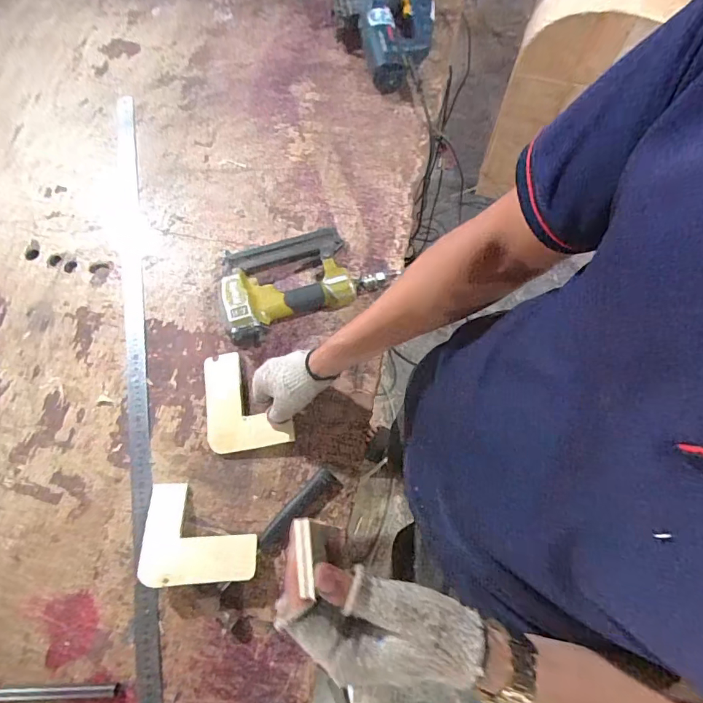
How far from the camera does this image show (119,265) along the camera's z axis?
0.73m

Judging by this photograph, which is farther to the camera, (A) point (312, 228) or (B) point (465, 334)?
(A) point (312, 228)

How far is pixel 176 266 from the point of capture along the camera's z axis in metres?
0.72

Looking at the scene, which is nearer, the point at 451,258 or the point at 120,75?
the point at 451,258

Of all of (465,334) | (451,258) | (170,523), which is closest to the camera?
(451,258)

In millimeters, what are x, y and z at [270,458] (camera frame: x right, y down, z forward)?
(-114, 151, 623)

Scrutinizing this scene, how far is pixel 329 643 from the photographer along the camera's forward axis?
28.4 centimetres

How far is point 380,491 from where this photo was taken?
1289 millimetres

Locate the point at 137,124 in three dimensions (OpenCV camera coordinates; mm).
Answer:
(-378, -401, 783)

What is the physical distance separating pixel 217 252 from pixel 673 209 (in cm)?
64.8

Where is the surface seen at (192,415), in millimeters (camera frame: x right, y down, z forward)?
(-232, 94, 647)

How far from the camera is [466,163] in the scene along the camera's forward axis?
1645mm

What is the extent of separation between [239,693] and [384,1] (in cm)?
109.1

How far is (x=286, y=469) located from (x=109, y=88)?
75.9cm

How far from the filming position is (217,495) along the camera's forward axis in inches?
23.97

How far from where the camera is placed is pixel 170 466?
2.045 ft

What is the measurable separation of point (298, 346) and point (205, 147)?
1.340 ft

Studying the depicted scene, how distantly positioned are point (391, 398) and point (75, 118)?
102.2cm

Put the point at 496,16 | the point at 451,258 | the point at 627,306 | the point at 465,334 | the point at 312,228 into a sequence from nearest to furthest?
the point at 627,306, the point at 451,258, the point at 465,334, the point at 312,228, the point at 496,16

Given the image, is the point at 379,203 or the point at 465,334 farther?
the point at 379,203

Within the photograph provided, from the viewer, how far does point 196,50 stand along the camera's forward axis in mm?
831

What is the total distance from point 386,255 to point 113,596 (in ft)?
2.01

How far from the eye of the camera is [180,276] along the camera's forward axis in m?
0.71
